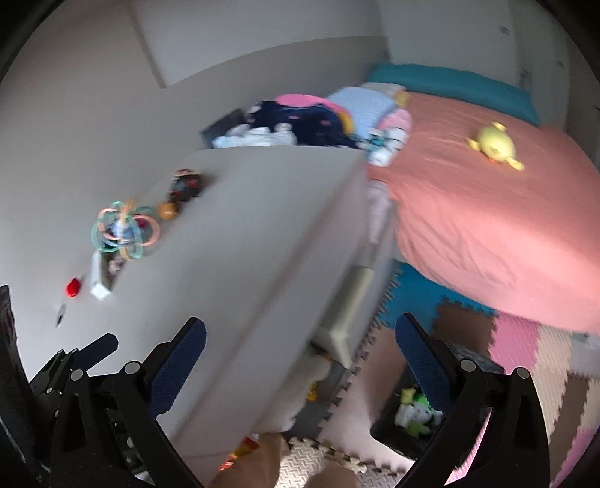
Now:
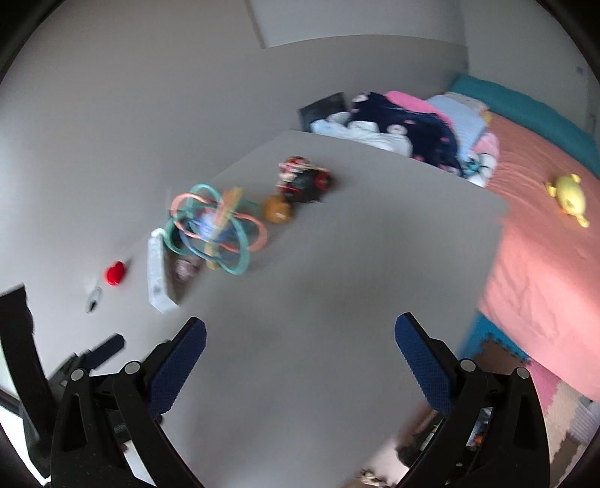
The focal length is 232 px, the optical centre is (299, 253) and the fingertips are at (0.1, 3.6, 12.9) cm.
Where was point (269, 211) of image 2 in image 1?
[160, 211]
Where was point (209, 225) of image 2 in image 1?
[119, 227]
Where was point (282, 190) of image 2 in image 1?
[171, 194]
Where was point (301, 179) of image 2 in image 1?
[180, 184]
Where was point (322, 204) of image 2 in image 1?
[200, 199]
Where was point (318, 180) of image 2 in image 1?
[189, 181]
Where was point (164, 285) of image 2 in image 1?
[99, 279]
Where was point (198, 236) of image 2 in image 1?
[116, 238]
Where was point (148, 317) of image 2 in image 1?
[97, 311]
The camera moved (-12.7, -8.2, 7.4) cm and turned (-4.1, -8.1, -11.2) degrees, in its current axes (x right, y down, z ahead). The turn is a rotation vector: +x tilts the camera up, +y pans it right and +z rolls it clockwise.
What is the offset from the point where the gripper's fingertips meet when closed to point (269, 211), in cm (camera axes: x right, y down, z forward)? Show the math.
Same point in image 1: (160, 211)
Lens distortion: too large to triangulate
Depth by eye: about 28.6 cm
Right of the camera: about -3.8 cm
Down from the camera: about -5.3 cm
Offset = (right, down, depth) - fingertips = (-3.8, -5.3, 28.6) - (0.1, 3.6, 12.9) = (-3.9, -8.9, 15.7) cm
Would closing now pinch that exact spot? no
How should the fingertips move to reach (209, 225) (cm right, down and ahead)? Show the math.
Same point in image 1: (119, 227)
Lens distortion: too large to triangulate
Depth by eye: about 23.4 cm
Right of the camera: about -9.6 cm
Down from the camera: about -3.0 cm
Offset = (right, down, depth) - fingertips = (-9.6, -3.0, 23.4) - (0.1, 3.6, 12.9) = (-9.7, -6.6, 10.5) cm
Would closing now pinch that exact spot? no
